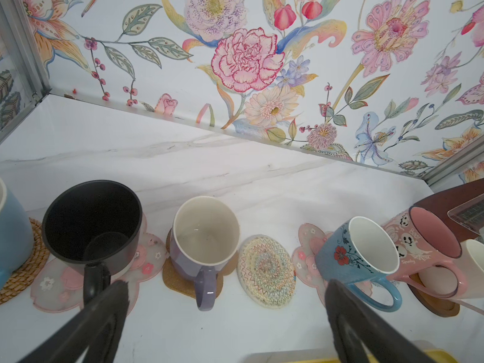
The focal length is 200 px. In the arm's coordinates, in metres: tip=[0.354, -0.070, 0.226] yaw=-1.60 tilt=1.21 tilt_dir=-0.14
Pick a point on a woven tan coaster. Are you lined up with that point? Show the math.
Woven tan coaster: at (22, 276)
Going straight down, the gripper lands at: (175, 344)
Gap right in the picture ≈ -0.189 m
Gap up in the picture ≈ 0.056 m
Picture right, in the arm's axes = (cos(yaw), sin(yaw)) = (cos(-1.60), sin(-1.60)) = (-0.029, -1.000)
Picture up, in the arm's axes = (-sin(yaw), cos(yaw)) = (1.000, -0.029)
Move = gap right × picture right + gap up × picture up = -0.189 × (-0.029, -1.000) + 0.056 × (1.000, -0.029) = (0.061, 0.187) m
Target = tip + move = (0.354, -0.070) + (0.061, 0.187) = (0.415, 0.117) m
Distance to move = √(0.061² + 0.187²) = 0.197 m
Lined up (within 0.02 m)? 0.197 ≥ 0.02, so no
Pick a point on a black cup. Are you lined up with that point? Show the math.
Black cup: at (91, 223)
Going straight down, the gripper lands at: (175, 344)
Gap right in the picture ≈ -0.130 m
Gap up in the picture ≈ 0.111 m
Picture right, in the arm's axes = (cos(yaw), sin(yaw)) = (cos(-1.60), sin(-1.60)) = (-0.029, -1.000)
Picture up, in the arm's axes = (-sin(yaw), cos(yaw)) = (1.000, -0.029)
Move = gap right × picture right + gap up × picture up = -0.130 × (-0.029, -1.000) + 0.111 × (1.000, -0.029) = (0.115, 0.127) m
Target = tip + move = (0.354, -0.070) + (0.115, 0.127) = (0.469, 0.057) m
Distance to move = √(0.115² + 0.127²) = 0.171 m
Lined up (within 0.02 m)? 0.171 ≥ 0.02, so no
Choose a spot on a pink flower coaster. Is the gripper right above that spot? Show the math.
Pink flower coaster: at (313, 237)
Going straight down, the gripper lands at: (175, 344)
Gap right in the picture ≈ 0.246 m
Gap up in the picture ≈ 0.161 m
Picture right, in the arm's axes = (cos(yaw), sin(yaw)) = (cos(-1.60), sin(-1.60)) = (-0.029, -1.000)
Picture up, in the arm's axes = (-sin(yaw), cos(yaw)) = (1.000, -0.029)
Move = gap right × picture right + gap up × picture up = 0.246 × (-0.029, -1.000) + 0.161 × (1.000, -0.029) = (0.154, -0.251) m
Target = tip + move = (0.354, -0.070) + (0.154, -0.251) = (0.508, -0.321) m
Distance to move = √(0.154² + (-0.251)²) = 0.294 m
Lined up (within 0.02 m)? 0.294 ≥ 0.02, so no
